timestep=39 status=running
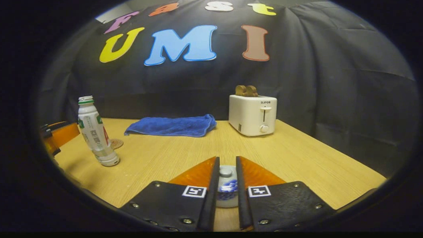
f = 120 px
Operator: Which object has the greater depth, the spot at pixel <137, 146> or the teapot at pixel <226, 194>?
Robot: spot at pixel <137, 146>
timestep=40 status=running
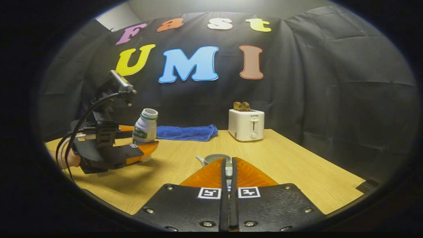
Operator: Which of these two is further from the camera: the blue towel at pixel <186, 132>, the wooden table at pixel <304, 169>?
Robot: blue towel
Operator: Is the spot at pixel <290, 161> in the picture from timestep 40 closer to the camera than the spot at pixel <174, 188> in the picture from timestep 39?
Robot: No
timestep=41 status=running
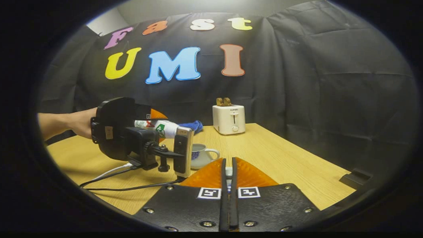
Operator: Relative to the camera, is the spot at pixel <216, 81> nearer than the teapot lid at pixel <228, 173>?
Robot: No
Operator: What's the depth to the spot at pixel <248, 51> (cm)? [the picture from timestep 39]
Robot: 51.6
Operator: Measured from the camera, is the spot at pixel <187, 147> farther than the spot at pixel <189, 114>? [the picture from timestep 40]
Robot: No
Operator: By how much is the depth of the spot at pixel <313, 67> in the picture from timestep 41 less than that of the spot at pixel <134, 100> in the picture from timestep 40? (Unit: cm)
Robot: 27.3
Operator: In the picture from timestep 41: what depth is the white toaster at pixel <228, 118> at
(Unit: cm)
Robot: 57.1
